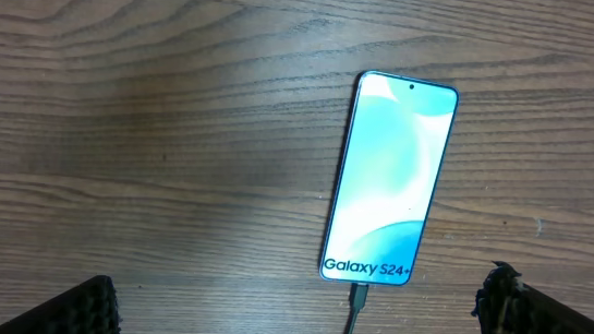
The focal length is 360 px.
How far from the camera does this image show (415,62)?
252mm

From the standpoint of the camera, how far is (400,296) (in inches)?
11.68

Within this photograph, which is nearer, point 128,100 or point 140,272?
point 128,100

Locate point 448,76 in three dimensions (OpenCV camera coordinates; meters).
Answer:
(0.109, -0.065, 0.258)

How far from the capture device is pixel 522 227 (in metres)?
0.299

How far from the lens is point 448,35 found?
0.251 meters

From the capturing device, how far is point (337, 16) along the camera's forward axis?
237 millimetres

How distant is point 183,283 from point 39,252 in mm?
102

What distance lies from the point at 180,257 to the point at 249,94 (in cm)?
12.9

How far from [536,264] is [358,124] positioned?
0.696 feet

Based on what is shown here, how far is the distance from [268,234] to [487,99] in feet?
0.631

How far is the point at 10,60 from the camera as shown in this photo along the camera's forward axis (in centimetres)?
21.3

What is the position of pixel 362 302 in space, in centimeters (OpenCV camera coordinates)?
(5.3, 11.1, 28.8)

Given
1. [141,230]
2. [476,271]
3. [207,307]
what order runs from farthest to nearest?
[476,271], [207,307], [141,230]

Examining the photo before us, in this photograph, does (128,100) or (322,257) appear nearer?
(128,100)

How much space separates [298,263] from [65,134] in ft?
0.611

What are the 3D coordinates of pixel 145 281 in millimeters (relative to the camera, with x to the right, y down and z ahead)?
(-113, 85, 260)

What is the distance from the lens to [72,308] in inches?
2.89

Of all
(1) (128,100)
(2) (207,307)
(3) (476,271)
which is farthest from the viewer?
(3) (476,271)

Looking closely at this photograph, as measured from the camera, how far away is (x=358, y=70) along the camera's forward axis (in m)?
0.247

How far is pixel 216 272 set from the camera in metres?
0.266

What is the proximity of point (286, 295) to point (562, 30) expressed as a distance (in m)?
0.288
